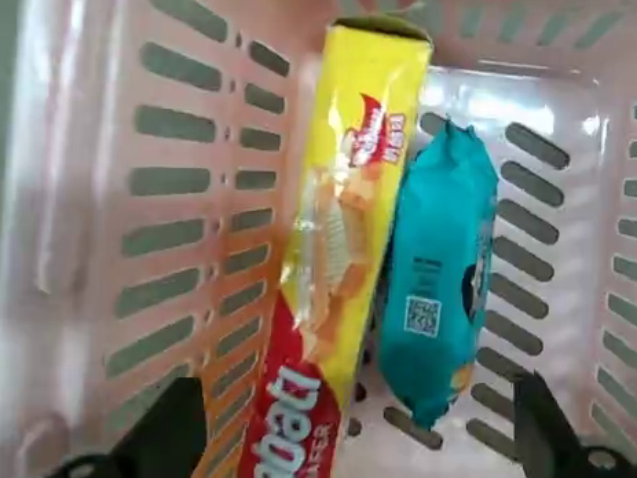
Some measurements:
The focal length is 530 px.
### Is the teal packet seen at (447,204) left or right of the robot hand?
right

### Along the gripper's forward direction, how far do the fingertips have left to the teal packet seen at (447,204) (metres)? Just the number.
0.059

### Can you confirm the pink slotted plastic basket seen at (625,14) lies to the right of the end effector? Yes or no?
yes

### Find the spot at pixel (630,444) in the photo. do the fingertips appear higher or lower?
higher

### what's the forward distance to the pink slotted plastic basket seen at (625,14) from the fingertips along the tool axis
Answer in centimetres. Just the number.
4.5

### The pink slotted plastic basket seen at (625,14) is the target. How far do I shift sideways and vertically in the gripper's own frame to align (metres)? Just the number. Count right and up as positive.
(0.091, 0.113)

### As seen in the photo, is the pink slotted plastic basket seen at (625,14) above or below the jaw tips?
above

